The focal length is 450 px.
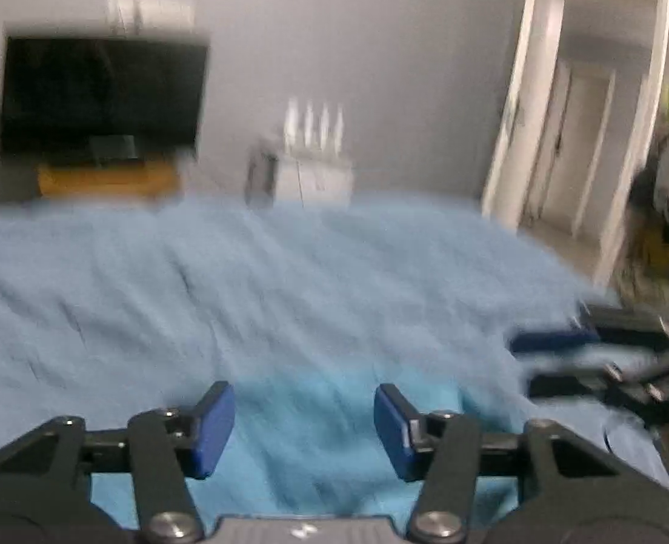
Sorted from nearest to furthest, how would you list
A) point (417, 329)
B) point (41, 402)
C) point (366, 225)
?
point (41, 402), point (417, 329), point (366, 225)

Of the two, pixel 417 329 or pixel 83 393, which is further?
pixel 417 329

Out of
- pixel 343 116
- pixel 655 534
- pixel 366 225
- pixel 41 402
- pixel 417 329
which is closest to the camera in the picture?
pixel 655 534

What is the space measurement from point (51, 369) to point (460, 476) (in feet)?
1.497

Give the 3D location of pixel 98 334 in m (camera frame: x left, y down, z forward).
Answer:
(0.272, 0.071, 0.475)

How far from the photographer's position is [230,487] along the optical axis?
33.1 cm

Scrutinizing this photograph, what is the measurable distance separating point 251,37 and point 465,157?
146.2 centimetres

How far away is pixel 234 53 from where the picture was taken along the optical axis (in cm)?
175.2

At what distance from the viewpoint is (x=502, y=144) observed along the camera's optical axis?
8.512 feet

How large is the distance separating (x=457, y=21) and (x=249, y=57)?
4.057 feet

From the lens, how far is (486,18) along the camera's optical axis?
231.0 cm

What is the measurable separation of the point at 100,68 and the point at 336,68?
1077mm

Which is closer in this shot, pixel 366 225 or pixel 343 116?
pixel 366 225

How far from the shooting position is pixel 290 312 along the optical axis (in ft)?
2.019

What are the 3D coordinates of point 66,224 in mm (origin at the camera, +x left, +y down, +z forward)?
(466, -88, 697)

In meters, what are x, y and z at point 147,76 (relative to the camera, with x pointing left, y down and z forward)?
(0.683, -0.739, 1.489)

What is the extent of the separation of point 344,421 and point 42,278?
456mm

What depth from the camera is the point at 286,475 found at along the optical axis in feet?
1.168

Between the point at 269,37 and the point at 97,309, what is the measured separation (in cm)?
167.2

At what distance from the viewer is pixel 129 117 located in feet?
4.986

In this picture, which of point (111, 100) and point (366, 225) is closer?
point (366, 225)

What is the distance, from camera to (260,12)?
1.730 m

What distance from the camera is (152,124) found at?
1.577 meters
